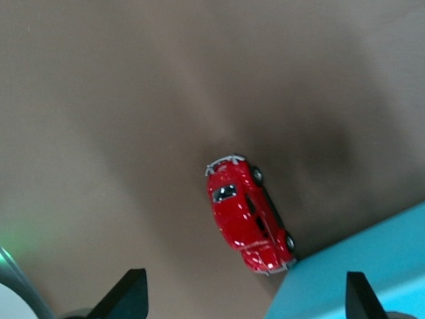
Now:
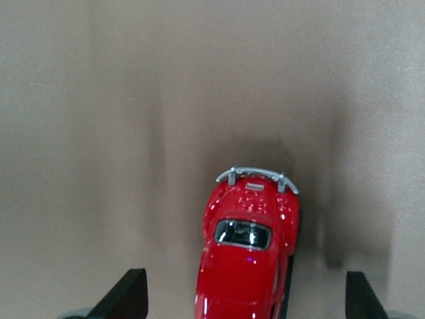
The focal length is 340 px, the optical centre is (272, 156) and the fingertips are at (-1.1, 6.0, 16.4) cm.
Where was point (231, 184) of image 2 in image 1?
[212, 173]
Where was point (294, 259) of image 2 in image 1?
[268, 189]
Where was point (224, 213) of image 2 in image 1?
[214, 188]
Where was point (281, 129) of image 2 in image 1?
[221, 133]
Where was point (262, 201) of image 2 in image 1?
[227, 173]
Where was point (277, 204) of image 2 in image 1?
[234, 170]
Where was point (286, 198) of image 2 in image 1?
[238, 165]
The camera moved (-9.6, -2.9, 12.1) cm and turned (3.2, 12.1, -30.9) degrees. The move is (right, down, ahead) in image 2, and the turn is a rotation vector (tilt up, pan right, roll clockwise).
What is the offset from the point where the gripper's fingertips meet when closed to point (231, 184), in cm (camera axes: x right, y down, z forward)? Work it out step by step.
In image 1: (212, 173)
Lens distortion: small
Without the rotation = (212, 173) rotated by (-3.2, -12.1, 30.9) degrees = (132, 138)
Disparity in x = 132 − 231 = -99 px
Pixels from centre = 132 − 272 = -140 px
Depth = (focal length × move right − pixels from centre × move ahead) / disparity = (340 × (-9.6) − (-140) × 12.1) / (-99) = (-3264 − (-1694)) / (-99) = -1570 / (-99) = 15.9 cm
Right of the camera = (x − centre x) × depth / focal length = (231 − 272) × 15.9 / 340 = -1.9 cm
Down from the camera = (y − centre y) × depth / focal length = (184 − 156) × 15.9 / 340 = 1.3 cm
From the fingertips = (right, down, depth) − fingertips = (-1.9, 1.3, 15.9) − (-1.1, 6.0, 16.4) = (-0.8, -4.7, -0.5) cm
Is that point where the fingertips would close? no
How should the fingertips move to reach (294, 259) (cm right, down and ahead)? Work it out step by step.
In image 1: (268, 189)
Lens distortion: small
Without the rotation = (268, 189) rotated by (-3.2, -12.1, 30.9) degrees = (176, 182)
Disparity in x = 176 − 294 = -118 px
Pixels from centre = 176 − 272 = -96 px
Depth = (focal length × move right − pixels from centre × move ahead) / disparity = (340 × (-9.6) − (-96) × 12.1) / (-118) = (-3264 − (-1161.6)) / (-118) = -2102.4 / (-118) = 17.8 cm
Right of the camera = (x − centre x) × depth / focal length = (294 − 272) × 17.8 / 340 = 1.2 cm
Down from the camera = (y − centre y) × depth / focal length = (259 − 156) × 17.8 / 340 = 5.4 cm
From the fingertips = (right, down, depth) − fingertips = (1.2, 5.4, 17.8) − (-1.1, 6.0, 16.4) = (2.3, -0.6, 1.4) cm
Is that point where the fingertips would close? maybe
